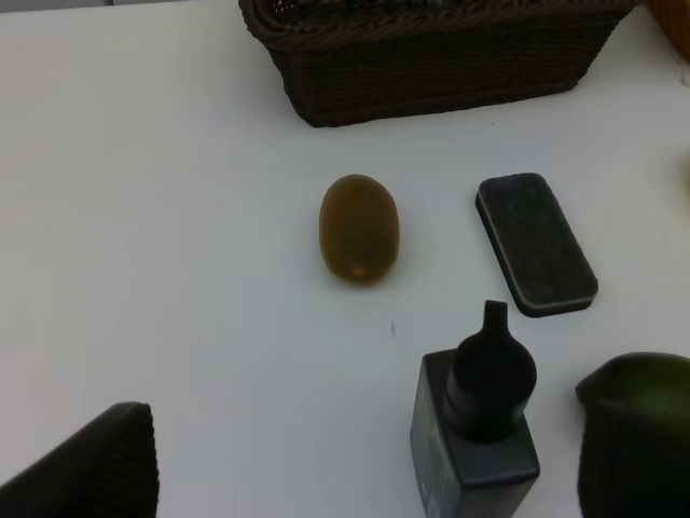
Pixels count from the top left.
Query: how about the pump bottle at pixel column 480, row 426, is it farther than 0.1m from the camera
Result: Yes.
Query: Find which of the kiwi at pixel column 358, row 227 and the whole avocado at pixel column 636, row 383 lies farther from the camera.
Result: The kiwi.
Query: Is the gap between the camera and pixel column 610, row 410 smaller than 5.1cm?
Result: No.
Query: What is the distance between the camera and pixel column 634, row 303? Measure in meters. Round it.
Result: 0.43m.
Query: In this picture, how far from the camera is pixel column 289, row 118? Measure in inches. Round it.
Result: 21in.
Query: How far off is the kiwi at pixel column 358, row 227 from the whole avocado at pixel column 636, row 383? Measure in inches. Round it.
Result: 7in.
